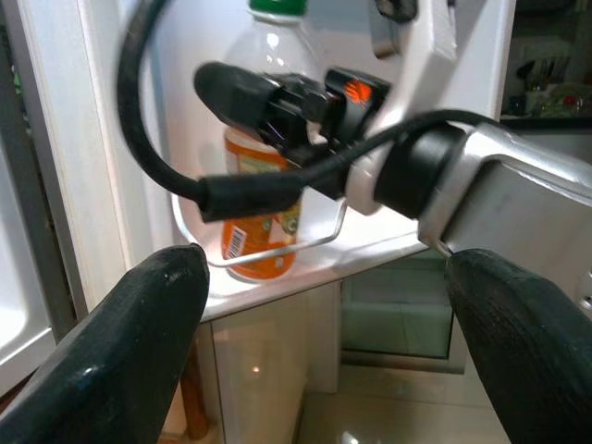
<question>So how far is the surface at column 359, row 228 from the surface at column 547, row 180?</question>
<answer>22.4cm</answer>
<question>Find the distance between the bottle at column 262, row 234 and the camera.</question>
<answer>23.8cm</answer>
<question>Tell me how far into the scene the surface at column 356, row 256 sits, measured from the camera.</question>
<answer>30.0cm</answer>
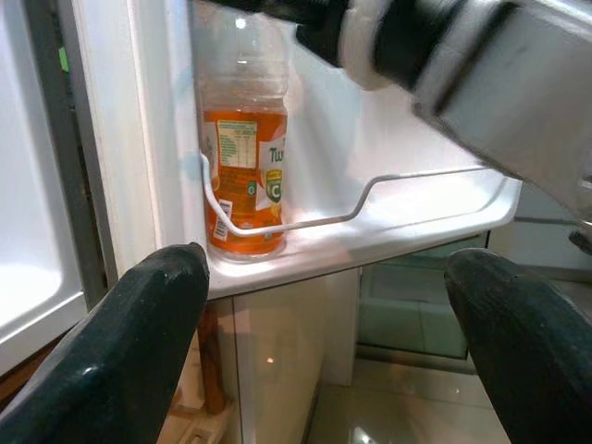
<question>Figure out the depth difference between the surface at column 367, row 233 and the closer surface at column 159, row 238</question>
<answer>6.9cm</answer>
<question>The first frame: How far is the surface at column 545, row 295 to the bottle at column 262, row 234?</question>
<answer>18.2cm</answer>
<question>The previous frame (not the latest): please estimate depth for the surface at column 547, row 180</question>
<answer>11.5cm</answer>
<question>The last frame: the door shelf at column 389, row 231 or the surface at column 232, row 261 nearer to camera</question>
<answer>the surface at column 232, row 261</answer>
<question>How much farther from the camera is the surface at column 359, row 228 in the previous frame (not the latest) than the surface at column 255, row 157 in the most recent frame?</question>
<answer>9.9cm</answer>
